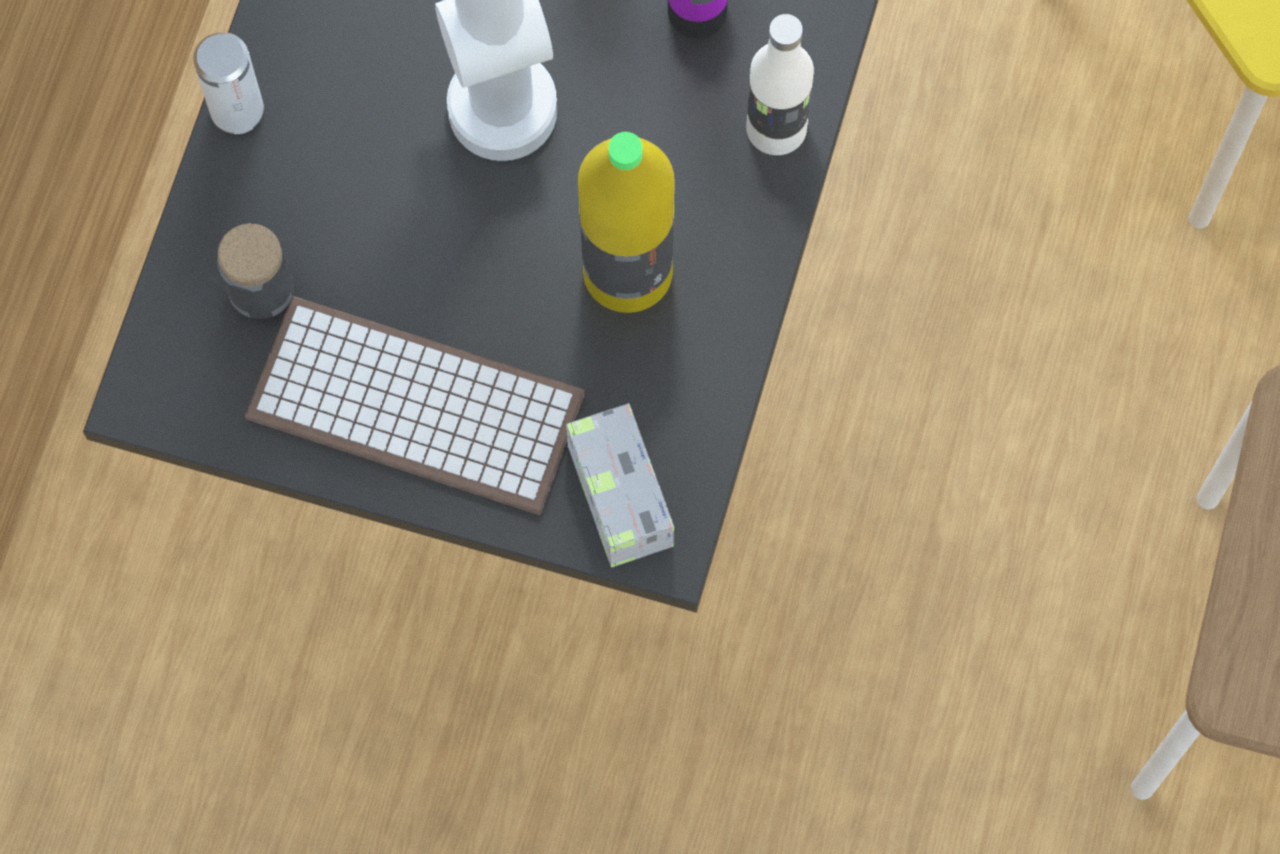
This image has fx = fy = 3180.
How far into the scene is the jar located at (x=255, y=271), counting from the camera? Tell me briefly.
=> The distance from the camera to the jar located at (x=255, y=271) is 301cm.
How far into the scene is the bottle located at (x=626, y=222), counting from the camera? Tell me briefly.
=> The distance from the camera to the bottle located at (x=626, y=222) is 288cm.
How far into the scene is the keyboard located at (x=415, y=405), counting from the camera? Tell me briefly.
=> The distance from the camera to the keyboard located at (x=415, y=405) is 306cm.
